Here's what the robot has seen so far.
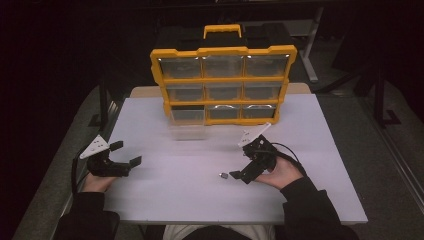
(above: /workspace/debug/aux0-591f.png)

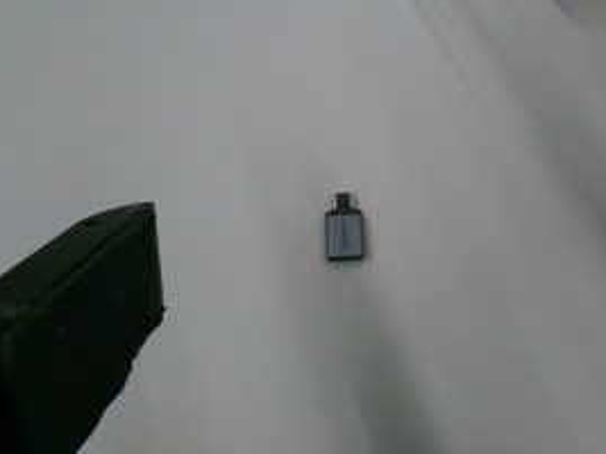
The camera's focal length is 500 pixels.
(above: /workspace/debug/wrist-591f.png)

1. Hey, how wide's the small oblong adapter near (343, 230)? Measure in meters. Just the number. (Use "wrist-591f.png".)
0.014
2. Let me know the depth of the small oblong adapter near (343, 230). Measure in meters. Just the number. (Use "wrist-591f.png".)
0.187
